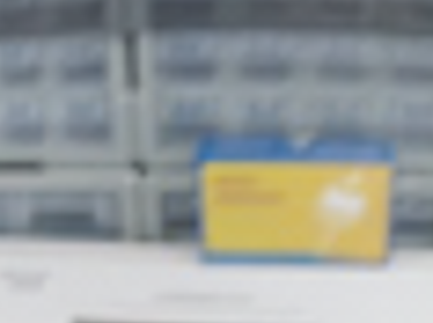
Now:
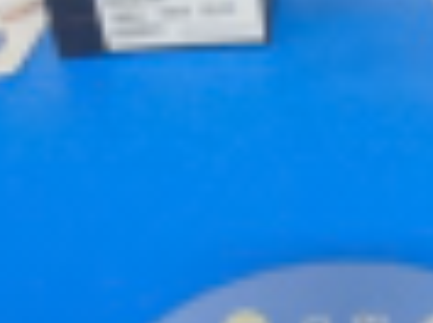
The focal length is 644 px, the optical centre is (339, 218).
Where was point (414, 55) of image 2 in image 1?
out of view
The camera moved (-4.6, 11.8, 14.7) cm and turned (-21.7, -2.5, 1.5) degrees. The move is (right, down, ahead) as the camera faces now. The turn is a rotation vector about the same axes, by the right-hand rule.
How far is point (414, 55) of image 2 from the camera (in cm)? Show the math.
Match in image 1: out of view, so can't triangulate
Depth ~ 37.6 cm
